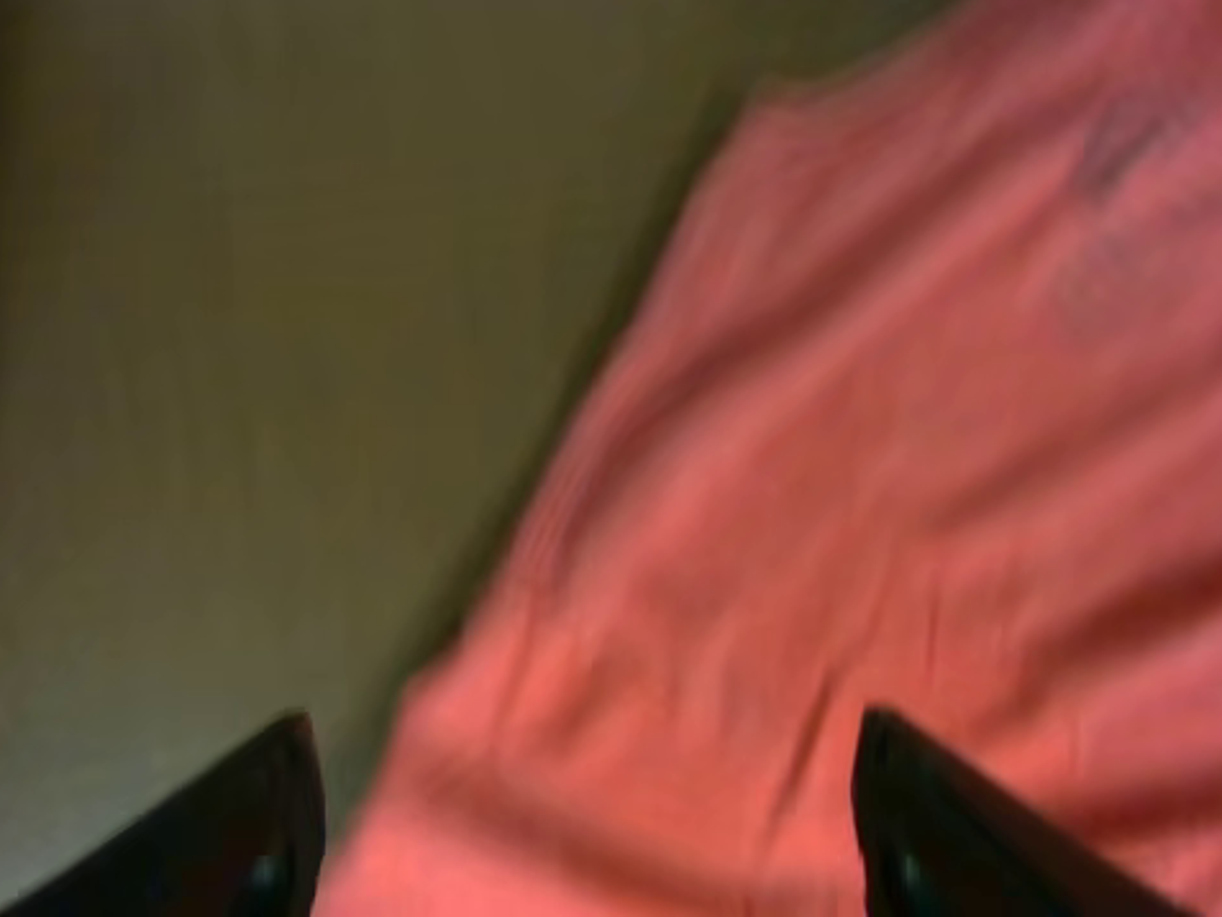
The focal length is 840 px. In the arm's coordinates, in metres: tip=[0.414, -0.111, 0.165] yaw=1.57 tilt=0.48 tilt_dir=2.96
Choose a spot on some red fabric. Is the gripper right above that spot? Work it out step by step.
Red fabric: pixel (982, 472)
Where the gripper would land: (538, 571)
Gap right in the picture ≈ 0.152 m
Gap up in the picture ≈ 0.033 m
Picture right, in the arm's axes = (cos(yaw), sin(yaw)) = (cos(1.57), sin(1.57)) = (0.001, 1.000)
Picture up, in the arm's axes = (-sin(yaw), cos(yaw)) = (-1.000, 0.001)
Move = gap right × picture right + gap up × picture up = 0.152 × (0.001, 1.000) + 0.033 × (-1.000, 0.001) = (-0.033, 0.152) m
Target = tip + move = (0.414, -0.111) + (-0.033, 0.152) = (0.381, 0.041) m
Length of the move = √((-0.033)² + 0.152²) = 0.156 m
Lined up (within 0.02 m)? 0.156 ≥ 0.02, so no
